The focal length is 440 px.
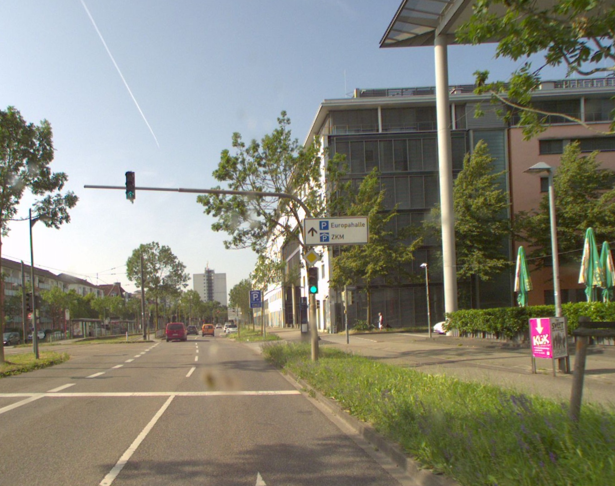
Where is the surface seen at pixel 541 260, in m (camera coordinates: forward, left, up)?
(46.34, -21.02, -2.02)

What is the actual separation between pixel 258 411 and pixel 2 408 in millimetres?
4868

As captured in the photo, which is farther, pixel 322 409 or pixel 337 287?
pixel 337 287

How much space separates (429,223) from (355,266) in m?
9.55

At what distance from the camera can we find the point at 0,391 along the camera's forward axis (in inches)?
360

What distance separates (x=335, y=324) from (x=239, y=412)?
116 feet

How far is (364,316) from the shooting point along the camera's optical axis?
42.6 meters

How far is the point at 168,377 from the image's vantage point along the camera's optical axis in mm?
12137

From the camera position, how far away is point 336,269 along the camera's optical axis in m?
37.2

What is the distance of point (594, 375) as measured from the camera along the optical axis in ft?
33.2

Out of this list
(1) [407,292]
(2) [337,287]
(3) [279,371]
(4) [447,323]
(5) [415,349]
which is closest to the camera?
(3) [279,371]

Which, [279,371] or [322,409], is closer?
[322,409]

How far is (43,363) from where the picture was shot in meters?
15.1

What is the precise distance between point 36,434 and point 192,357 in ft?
48.6

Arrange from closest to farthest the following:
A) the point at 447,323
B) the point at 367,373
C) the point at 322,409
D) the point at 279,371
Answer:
the point at 322,409 < the point at 367,373 < the point at 279,371 < the point at 447,323

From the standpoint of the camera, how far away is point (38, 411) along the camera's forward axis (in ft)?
22.7

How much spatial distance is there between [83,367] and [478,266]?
31173mm

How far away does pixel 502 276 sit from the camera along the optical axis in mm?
45501

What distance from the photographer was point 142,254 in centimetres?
5093

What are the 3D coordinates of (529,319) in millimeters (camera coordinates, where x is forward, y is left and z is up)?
(18985, -8408, -3085)

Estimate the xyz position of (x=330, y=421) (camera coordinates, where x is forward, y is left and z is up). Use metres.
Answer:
(6.72, -0.35, -2.72)

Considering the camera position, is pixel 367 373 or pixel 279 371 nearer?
pixel 367 373

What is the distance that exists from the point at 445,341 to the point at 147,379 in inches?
632
